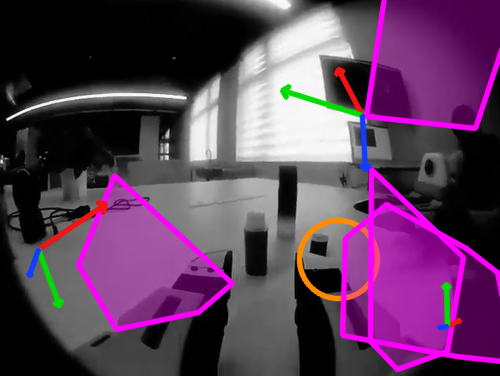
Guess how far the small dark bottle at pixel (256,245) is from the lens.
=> 16.3 cm, roughly.
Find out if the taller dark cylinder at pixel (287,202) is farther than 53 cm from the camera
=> no
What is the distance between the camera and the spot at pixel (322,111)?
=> I'd estimate 130.3 cm.
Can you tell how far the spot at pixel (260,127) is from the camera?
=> It's roughly 194.5 cm from the lens.
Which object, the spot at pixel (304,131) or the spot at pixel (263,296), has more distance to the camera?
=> I think the spot at pixel (304,131).
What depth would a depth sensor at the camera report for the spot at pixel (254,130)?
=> The spot at pixel (254,130) sits about 203.5 cm away.
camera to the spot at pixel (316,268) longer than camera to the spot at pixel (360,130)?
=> no
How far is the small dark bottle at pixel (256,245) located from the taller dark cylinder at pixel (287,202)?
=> My estimate is 11.3 cm.
